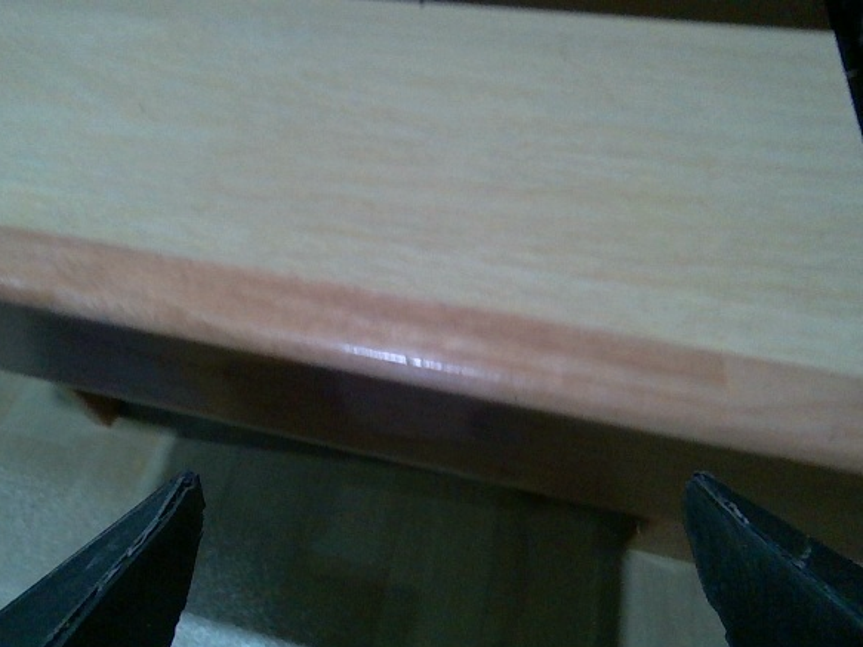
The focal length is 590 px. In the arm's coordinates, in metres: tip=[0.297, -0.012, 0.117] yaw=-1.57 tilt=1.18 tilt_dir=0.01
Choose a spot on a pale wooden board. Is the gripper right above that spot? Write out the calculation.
Pale wooden board: at (391, 191)
Going straight down, the gripper lands at: (429, 549)
Error right in the image ≈ -0.008 m
Error up in the image ≈ 0.109 m
Image right, in the arm's axes = (cos(yaw), sin(yaw)) = (cos(-1.57), sin(-1.57)) = (0.001, -1.000)
Image up, in the arm's axes = (-sin(yaw), cos(yaw)) = (1.000, 0.001)
Move = error right × image right + error up × image up = -0.008 × (0.001, -1.000) + 0.109 × (1.000, 0.001) = (0.109, 0.008) m
New position = tip + move = (0.297, -0.012) + (0.109, 0.008) = (0.406, -0.004) m
Distance to move = √(0.109² + 0.008²) = 0.109 m
Lined up (within 0.02 m)? 0.109 ≥ 0.02, so no
